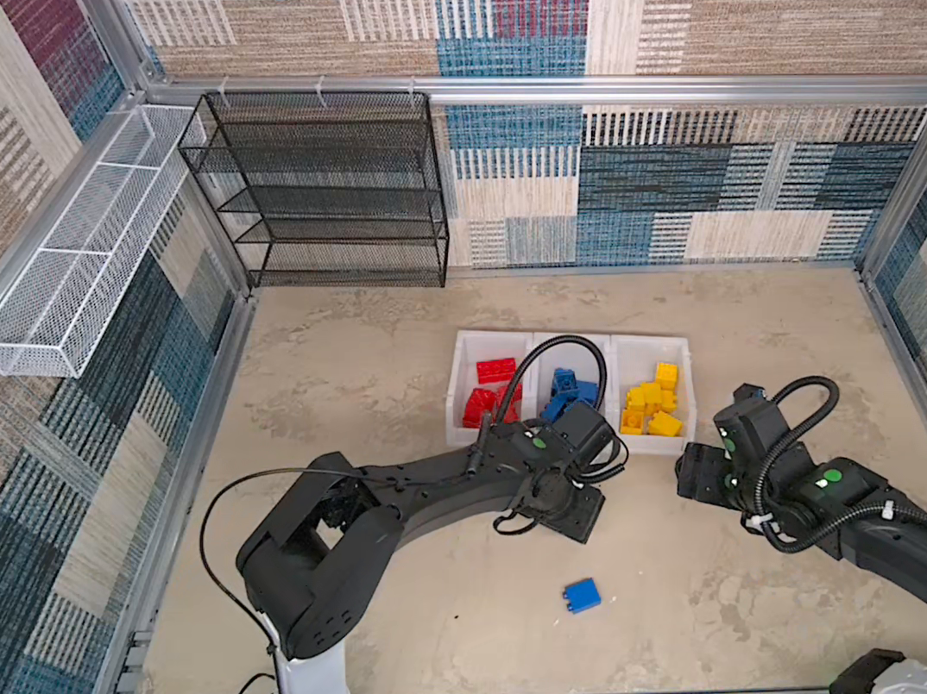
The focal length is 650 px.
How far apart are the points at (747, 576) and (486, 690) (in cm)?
36.6
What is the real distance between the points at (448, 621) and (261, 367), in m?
0.534
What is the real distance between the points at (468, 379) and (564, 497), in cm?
36.4
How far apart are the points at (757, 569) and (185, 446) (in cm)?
89.3
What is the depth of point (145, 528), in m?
0.953
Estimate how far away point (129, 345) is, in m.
0.924
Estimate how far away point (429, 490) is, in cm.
53.8
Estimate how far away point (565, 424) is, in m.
0.726
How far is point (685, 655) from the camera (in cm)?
81.1
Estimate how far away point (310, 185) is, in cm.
111.8
